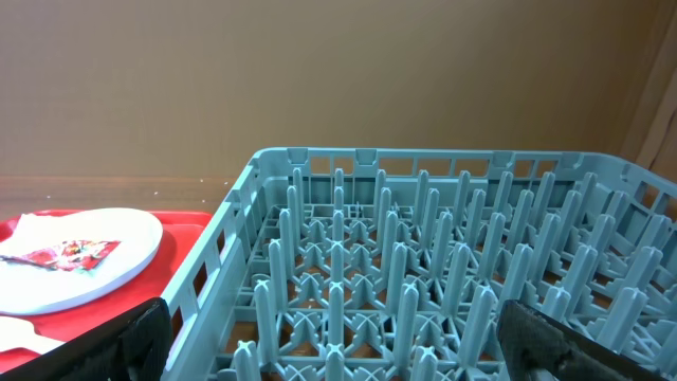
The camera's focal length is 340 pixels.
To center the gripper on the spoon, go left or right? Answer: Left.
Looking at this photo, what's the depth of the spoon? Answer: 11.7 in.
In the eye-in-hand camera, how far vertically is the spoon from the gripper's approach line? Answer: 6.7 in down.
